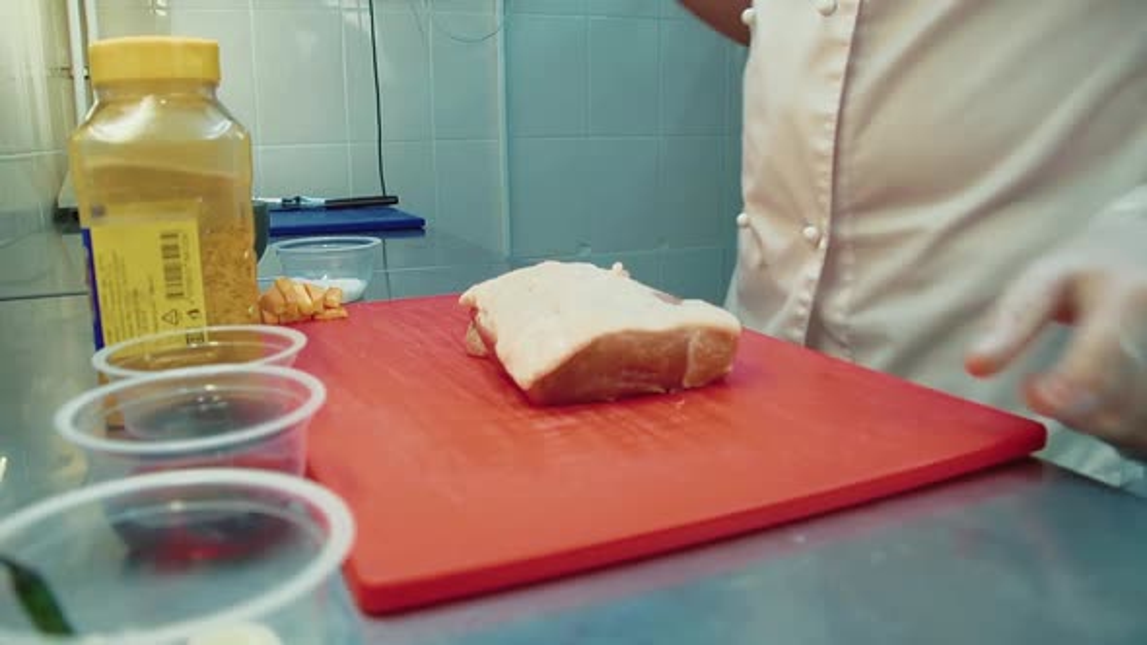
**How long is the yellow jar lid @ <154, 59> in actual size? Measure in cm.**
close to 8.4 centimetres

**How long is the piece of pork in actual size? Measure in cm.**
close to 18.7 centimetres

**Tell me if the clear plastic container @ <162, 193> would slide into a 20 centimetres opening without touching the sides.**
yes

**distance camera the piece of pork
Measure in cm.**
Somewhere near 104.0 centimetres.

